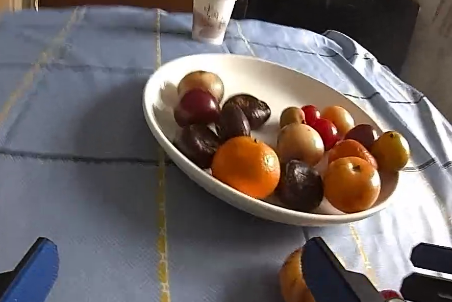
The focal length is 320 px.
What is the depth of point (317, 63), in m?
0.52
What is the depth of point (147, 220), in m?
0.21
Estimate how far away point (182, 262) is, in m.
0.19
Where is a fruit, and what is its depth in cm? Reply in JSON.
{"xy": [244, 163], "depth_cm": 19.8}
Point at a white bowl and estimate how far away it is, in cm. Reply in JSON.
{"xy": [278, 85], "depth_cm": 37.3}
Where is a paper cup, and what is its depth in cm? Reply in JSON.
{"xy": [213, 4], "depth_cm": 44.9}
